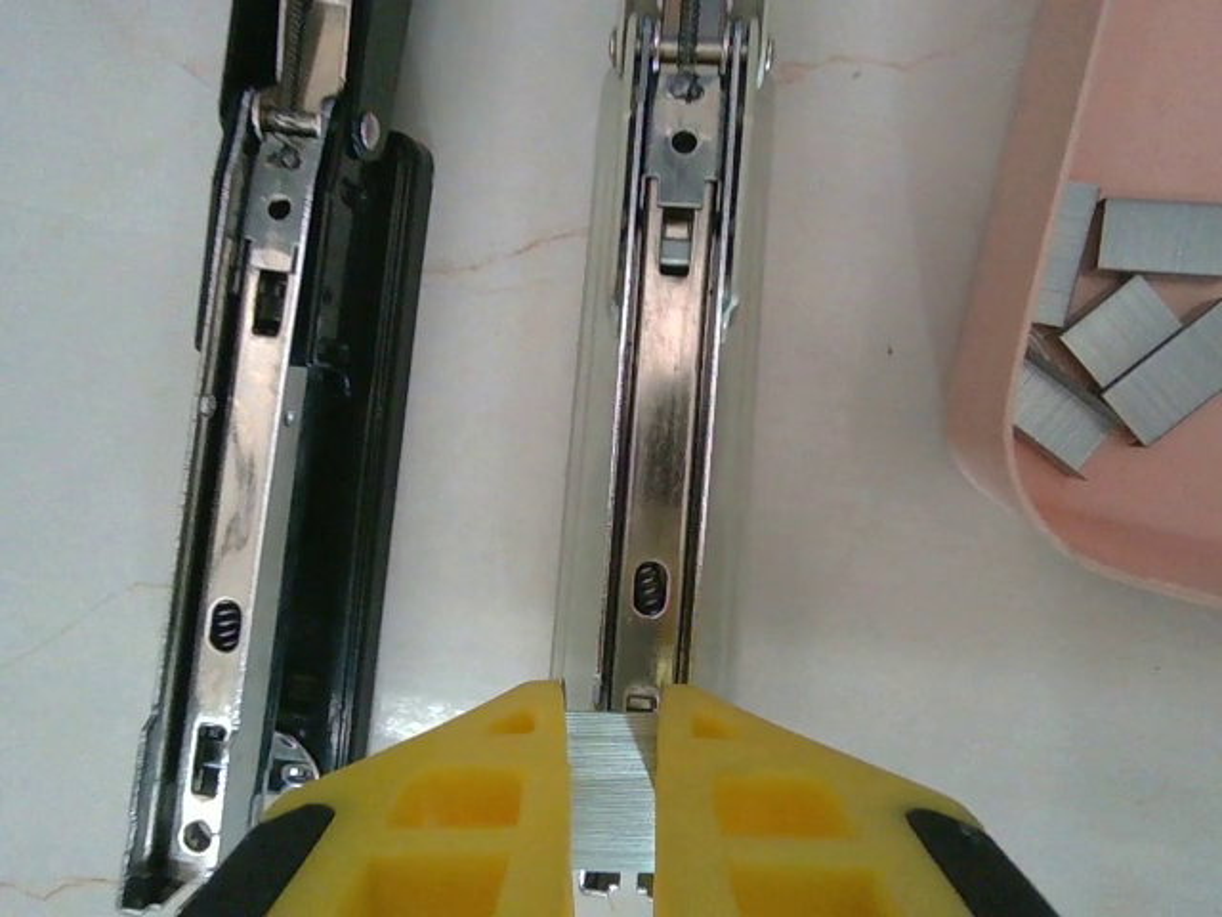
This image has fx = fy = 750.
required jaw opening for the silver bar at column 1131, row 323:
1.2 centimeters.
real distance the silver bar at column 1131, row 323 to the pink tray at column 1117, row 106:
4.0 centimeters.
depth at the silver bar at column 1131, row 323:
13.1 centimeters.
